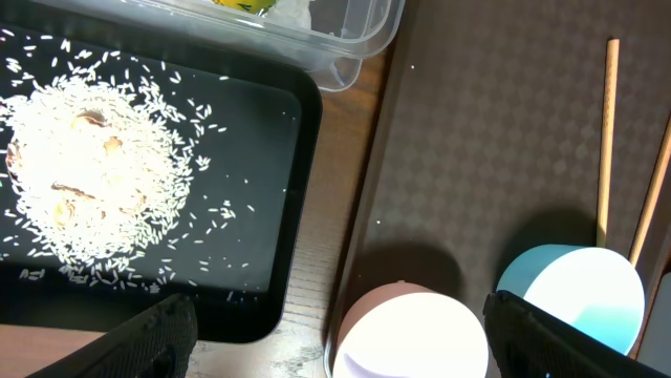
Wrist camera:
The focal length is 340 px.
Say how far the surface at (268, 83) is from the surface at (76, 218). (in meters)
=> Roughly 0.165 meters.
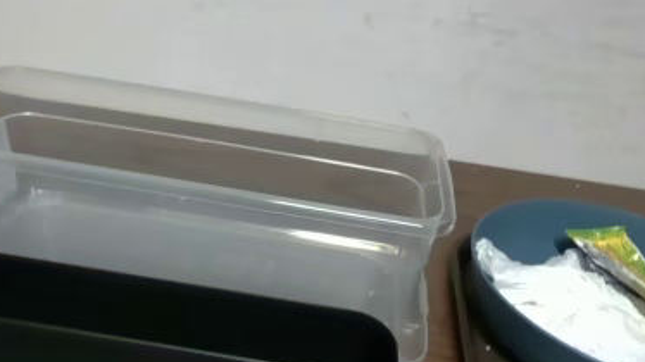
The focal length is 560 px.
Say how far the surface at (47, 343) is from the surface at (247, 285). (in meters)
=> Roughly 0.118 meters.
